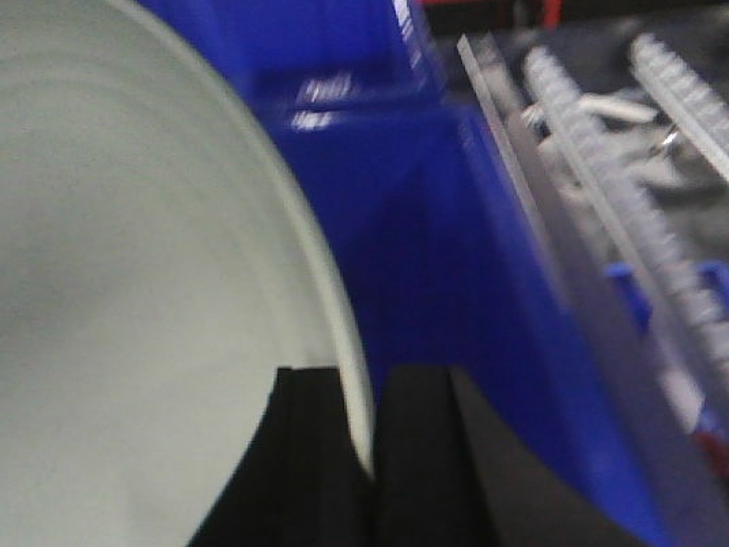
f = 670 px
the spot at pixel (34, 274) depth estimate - 19.9 cm.
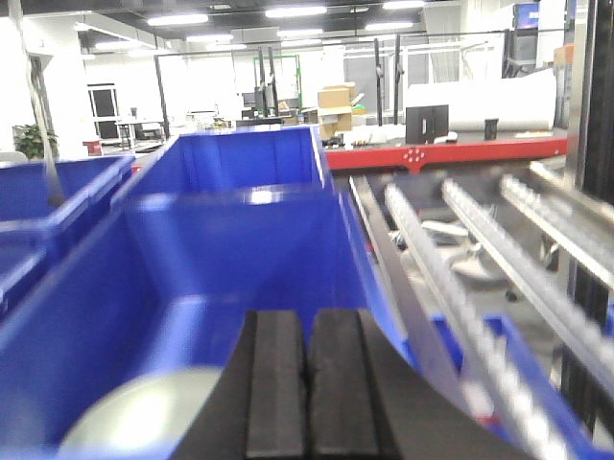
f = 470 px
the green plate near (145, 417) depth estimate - 51.4 cm.
